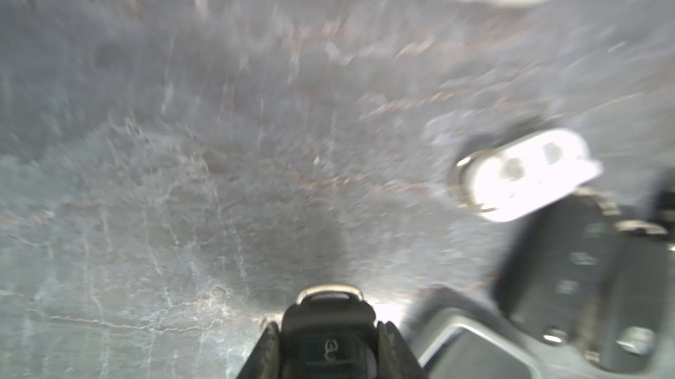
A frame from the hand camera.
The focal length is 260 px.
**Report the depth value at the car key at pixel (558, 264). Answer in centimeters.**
Its depth is about 12.0 centimeters.

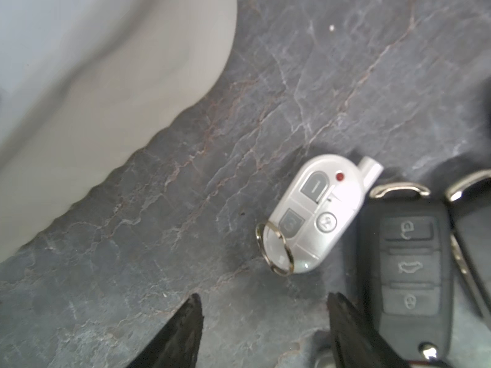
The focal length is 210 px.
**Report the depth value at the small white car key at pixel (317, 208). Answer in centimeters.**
Its depth is about 9.0 centimeters.

